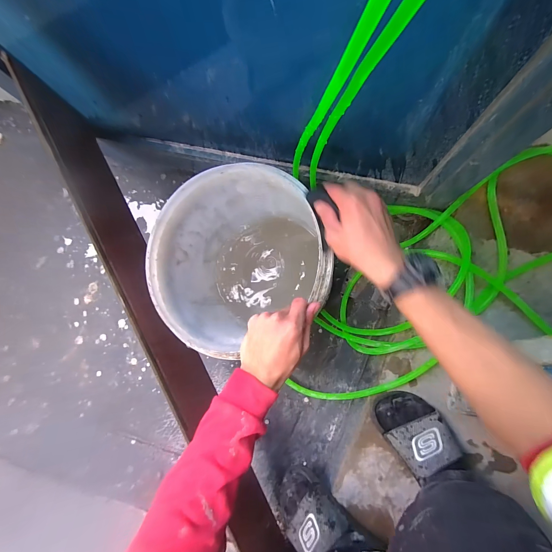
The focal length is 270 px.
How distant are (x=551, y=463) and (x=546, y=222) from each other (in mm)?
492

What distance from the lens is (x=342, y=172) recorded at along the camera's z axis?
55.4cm

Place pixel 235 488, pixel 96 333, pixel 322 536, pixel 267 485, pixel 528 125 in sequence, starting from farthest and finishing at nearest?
pixel 96 333
pixel 267 485
pixel 322 536
pixel 528 125
pixel 235 488

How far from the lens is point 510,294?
1.561ft

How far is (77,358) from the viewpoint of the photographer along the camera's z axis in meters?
0.75

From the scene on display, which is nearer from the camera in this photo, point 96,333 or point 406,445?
point 406,445

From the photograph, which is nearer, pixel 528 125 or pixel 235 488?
pixel 235 488

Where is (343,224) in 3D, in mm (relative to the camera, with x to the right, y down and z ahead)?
(81, -61, 322)

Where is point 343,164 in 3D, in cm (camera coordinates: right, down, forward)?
(13.2, -21.6, 53.1)

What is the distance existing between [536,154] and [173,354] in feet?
2.62

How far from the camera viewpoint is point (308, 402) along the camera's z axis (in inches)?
25.14

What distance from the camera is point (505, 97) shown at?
30.0cm

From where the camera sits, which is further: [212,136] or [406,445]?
[212,136]

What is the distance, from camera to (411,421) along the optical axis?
46.8 centimetres

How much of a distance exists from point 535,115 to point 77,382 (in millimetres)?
1046

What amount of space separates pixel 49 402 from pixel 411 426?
91.5cm

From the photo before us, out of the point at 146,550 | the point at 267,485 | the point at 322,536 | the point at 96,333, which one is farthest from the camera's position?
the point at 96,333

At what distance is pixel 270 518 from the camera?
0.57 metres

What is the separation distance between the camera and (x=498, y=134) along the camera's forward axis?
330mm

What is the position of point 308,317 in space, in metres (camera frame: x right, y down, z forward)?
(0.042, 0.053, 0.344)

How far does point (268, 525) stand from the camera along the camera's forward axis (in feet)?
1.78

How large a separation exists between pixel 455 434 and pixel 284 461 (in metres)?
0.37

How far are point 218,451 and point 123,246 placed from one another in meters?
0.39
